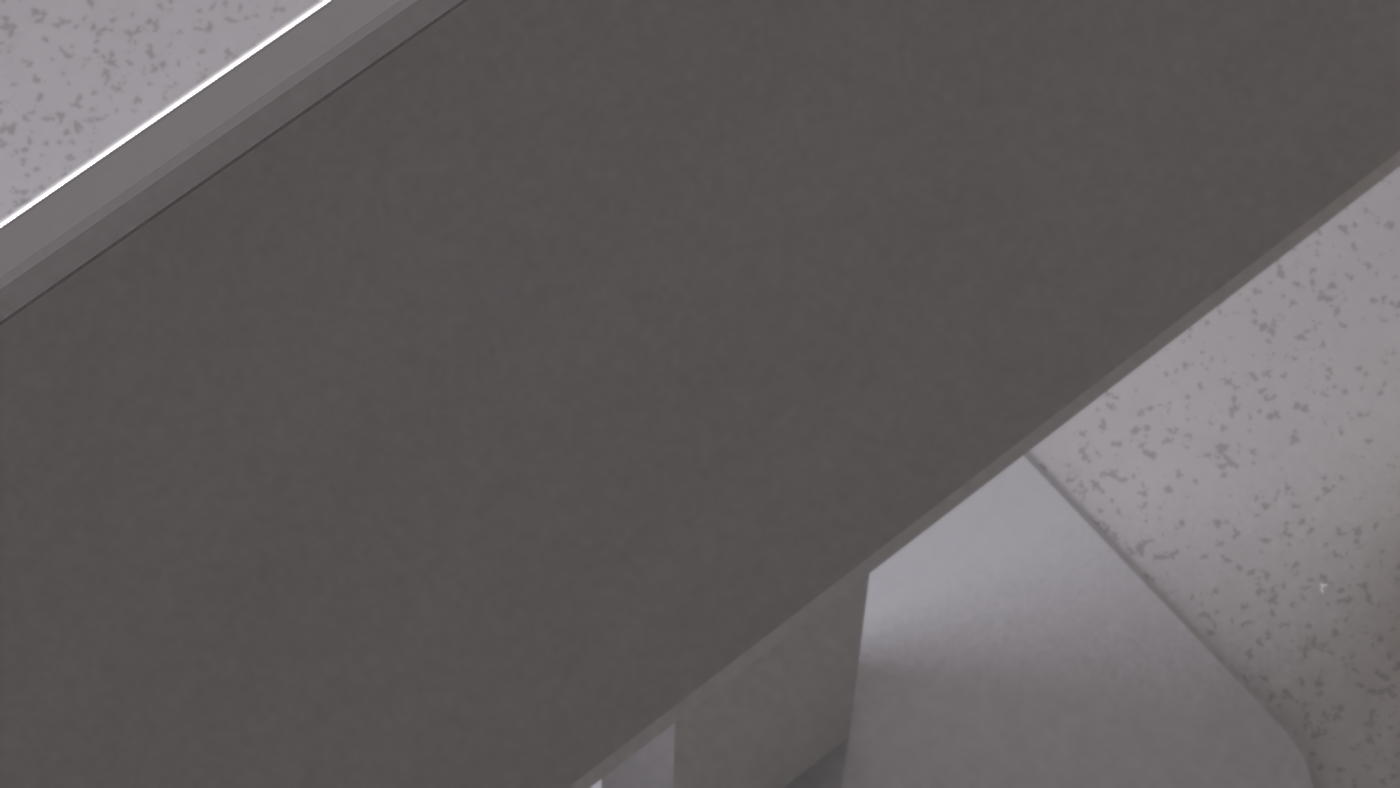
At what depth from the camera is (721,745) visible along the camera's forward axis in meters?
1.03

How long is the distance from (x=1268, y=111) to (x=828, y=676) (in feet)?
0.62

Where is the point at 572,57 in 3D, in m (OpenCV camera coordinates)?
(-0.019, -0.050, 0.686)

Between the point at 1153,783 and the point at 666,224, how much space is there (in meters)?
0.37

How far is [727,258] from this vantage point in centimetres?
78.8

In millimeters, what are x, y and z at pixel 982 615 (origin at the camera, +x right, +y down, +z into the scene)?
(67, 53, 1111)

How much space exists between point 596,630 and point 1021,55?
14.7 centimetres

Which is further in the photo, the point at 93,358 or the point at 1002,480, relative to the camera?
the point at 1002,480

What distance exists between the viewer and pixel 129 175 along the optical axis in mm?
625

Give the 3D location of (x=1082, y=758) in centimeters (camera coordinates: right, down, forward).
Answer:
(9.0, 8.6, 109.5)

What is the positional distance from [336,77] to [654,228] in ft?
0.41

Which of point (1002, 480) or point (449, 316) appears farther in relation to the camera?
point (1002, 480)

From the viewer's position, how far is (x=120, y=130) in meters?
1.18

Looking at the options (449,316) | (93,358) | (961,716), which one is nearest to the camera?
(93,358)

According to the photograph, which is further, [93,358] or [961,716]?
[961,716]

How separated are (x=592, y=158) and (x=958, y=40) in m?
0.09

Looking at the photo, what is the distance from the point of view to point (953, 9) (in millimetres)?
774

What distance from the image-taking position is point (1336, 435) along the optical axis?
3.755 feet

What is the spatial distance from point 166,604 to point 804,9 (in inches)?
5.41

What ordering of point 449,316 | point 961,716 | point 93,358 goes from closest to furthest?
point 93,358, point 449,316, point 961,716

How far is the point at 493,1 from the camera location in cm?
65.4

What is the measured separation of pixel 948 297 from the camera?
0.88 m

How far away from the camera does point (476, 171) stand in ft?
2.27
